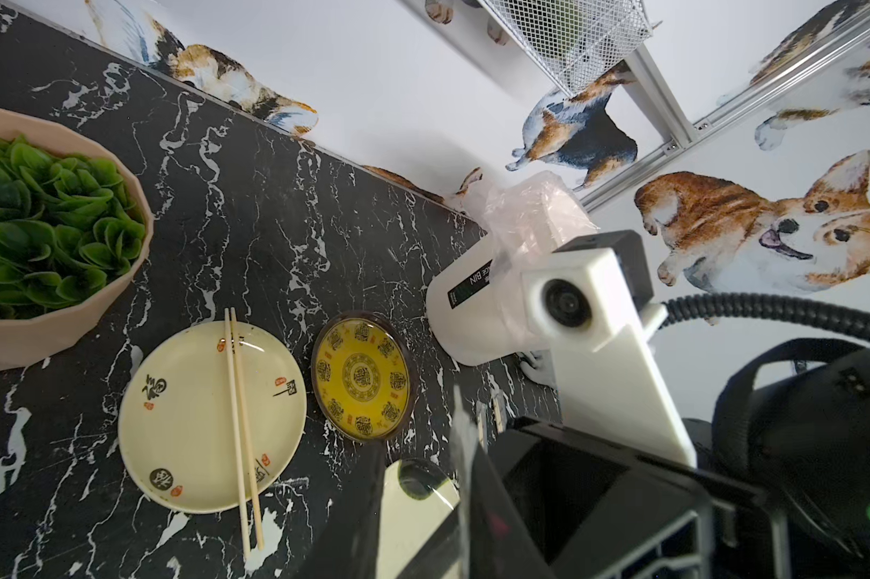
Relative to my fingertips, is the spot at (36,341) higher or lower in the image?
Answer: Higher.
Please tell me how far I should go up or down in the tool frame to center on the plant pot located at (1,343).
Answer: 4.4 cm down.
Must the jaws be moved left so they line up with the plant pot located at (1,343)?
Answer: Yes.
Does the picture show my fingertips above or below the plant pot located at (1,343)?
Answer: Below.
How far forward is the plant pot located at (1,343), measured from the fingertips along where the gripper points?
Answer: 9.6 cm.
